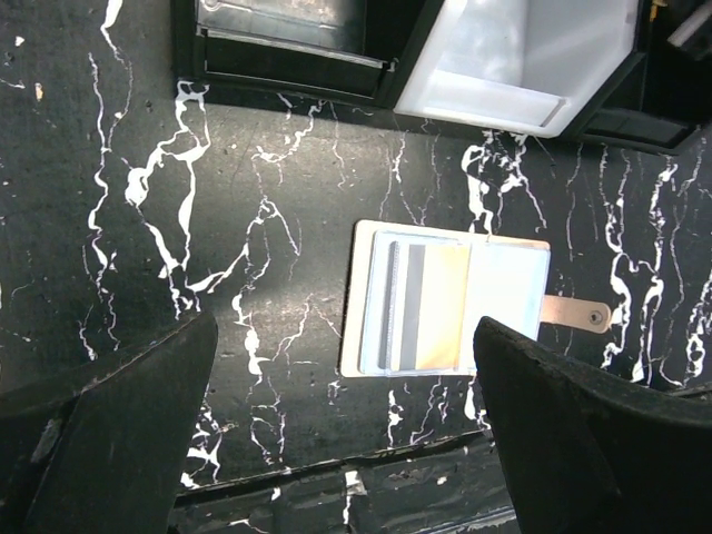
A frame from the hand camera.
> I'd like the distance from the camera to the spot at (26,189). Reply in plain English.
Looks like 8.7 in.
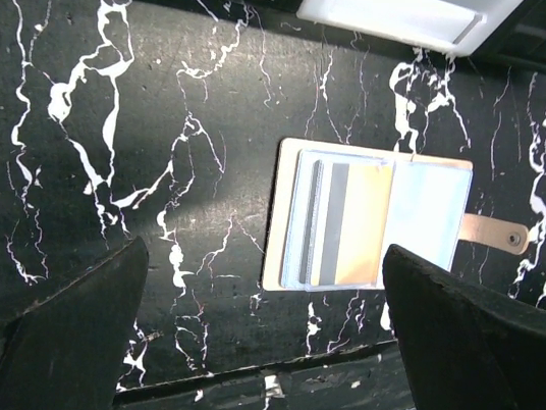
> I'd like the distance from the camera to the spot at (351,49). Reply in plain English.
Looks like 10.3 in.
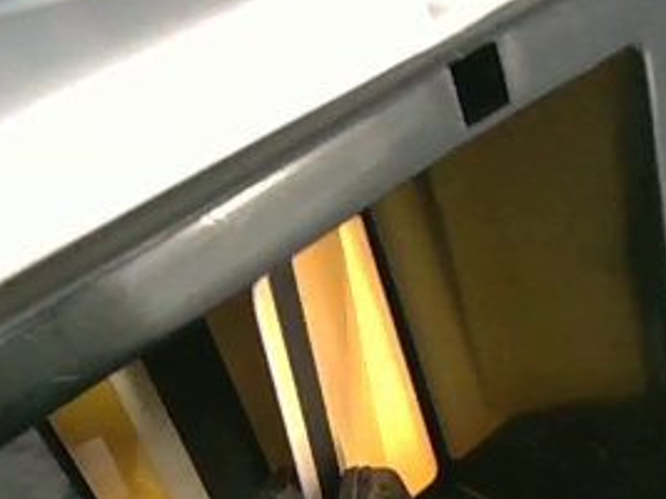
> I'd like the distance from the camera to the spot at (108,405). Reply in plain English.
Looks like 6.1 in.
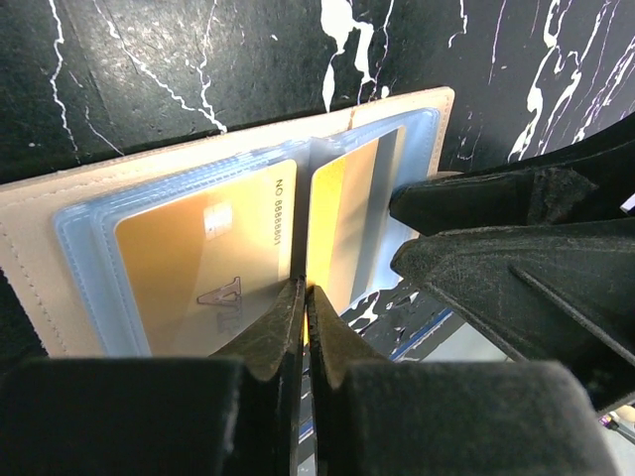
> I'd like the distance from the camera to the spot at (546,386). Reply in plain English.
Looks like 1.3 in.
